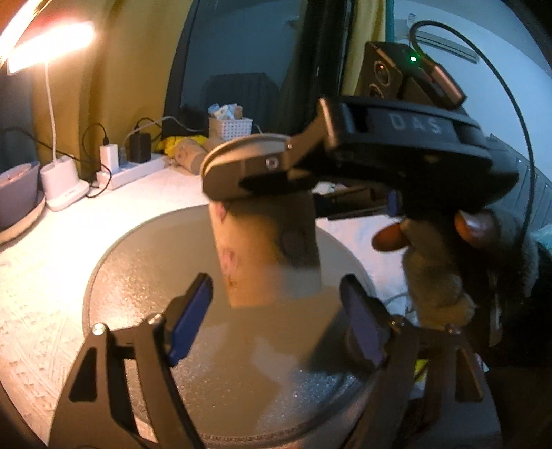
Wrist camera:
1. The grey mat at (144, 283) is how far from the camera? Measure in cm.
It's about 17.3 cm away.
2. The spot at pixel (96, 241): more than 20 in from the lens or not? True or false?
False.
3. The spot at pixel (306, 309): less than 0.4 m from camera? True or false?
True.
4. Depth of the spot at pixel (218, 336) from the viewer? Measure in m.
0.146 m from the camera.
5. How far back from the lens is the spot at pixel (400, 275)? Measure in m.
0.255 m, roughly.
